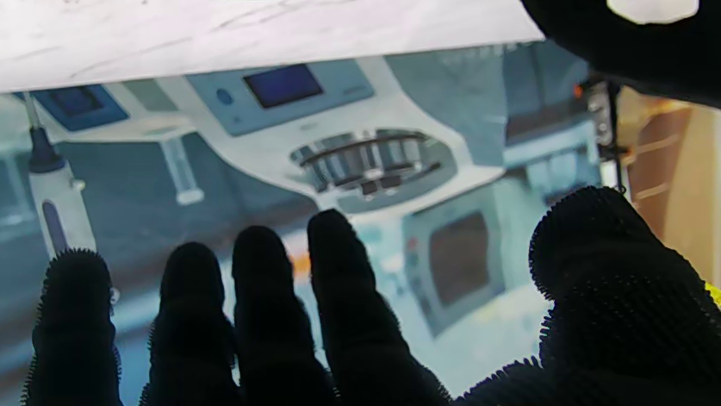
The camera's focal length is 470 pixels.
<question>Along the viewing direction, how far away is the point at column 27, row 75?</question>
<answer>approximately 0.339 m</answer>
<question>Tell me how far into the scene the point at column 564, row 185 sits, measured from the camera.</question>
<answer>approximately 1.180 m</answer>
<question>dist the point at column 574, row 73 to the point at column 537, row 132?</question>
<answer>approximately 0.230 m</answer>
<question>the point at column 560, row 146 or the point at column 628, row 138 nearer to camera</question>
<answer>the point at column 560, row 146</answer>
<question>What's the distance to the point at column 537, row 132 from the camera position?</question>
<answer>approximately 1.138 m</answer>
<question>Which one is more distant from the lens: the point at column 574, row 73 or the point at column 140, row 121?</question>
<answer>the point at column 574, row 73</answer>
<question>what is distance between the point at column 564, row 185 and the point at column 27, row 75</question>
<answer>approximately 1.118 m</answer>
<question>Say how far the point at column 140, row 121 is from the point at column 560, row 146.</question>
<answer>approximately 0.950 m</answer>
